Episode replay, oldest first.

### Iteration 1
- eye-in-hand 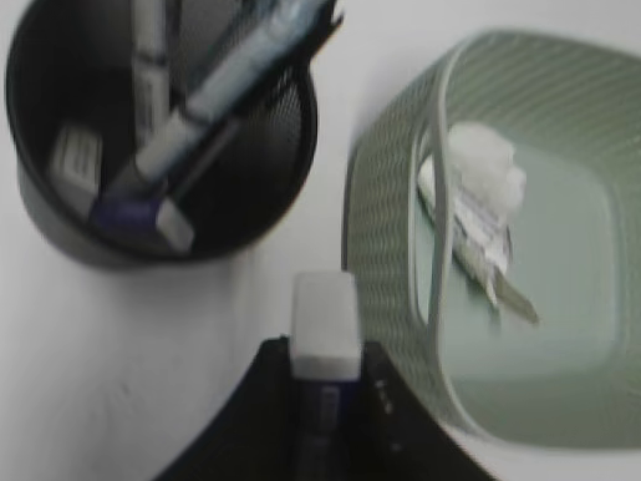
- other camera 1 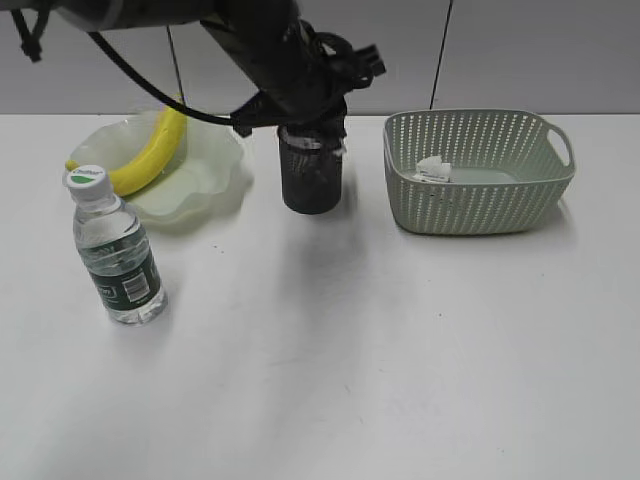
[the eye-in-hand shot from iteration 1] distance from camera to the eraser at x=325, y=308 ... 11 centimetres.
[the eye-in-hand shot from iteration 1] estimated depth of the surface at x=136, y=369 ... 25 centimetres.

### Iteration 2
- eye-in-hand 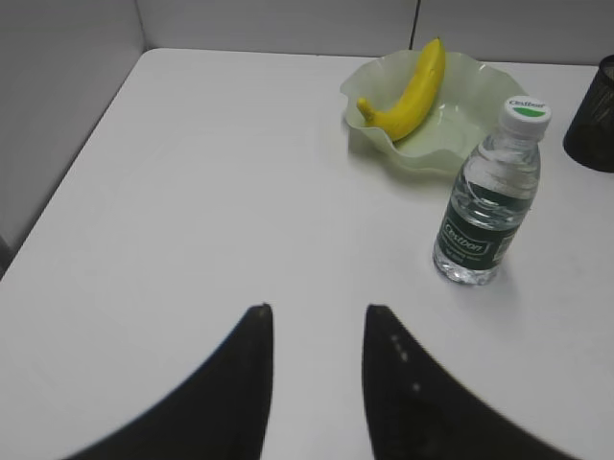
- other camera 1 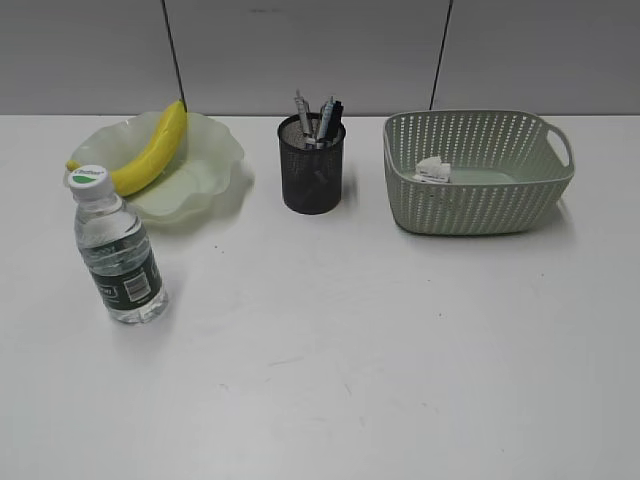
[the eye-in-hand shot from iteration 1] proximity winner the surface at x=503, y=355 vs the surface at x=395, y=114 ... The surface at x=395, y=114.
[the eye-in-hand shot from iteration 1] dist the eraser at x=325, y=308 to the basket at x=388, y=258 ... 12 centimetres.
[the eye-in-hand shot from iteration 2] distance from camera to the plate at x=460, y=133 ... 57 centimetres.
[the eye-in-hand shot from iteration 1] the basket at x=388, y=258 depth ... 23 centimetres.
